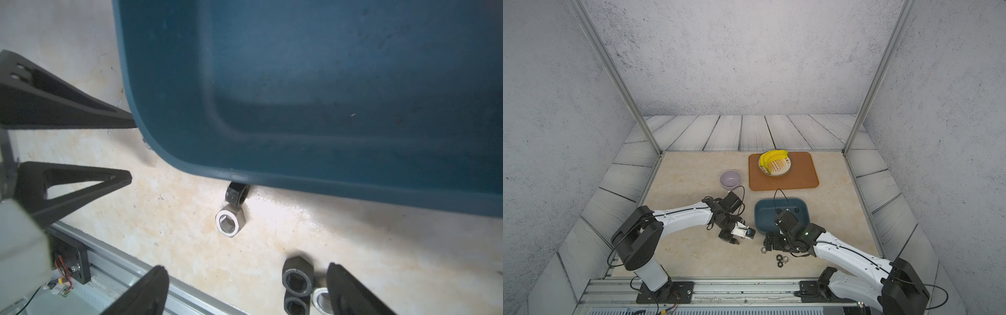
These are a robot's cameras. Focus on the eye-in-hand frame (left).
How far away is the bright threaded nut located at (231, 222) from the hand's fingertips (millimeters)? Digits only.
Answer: 72
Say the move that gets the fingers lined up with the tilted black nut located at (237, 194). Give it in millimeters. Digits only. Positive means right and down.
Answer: [-10, -8]
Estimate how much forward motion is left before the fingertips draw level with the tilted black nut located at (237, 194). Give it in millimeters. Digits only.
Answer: 53
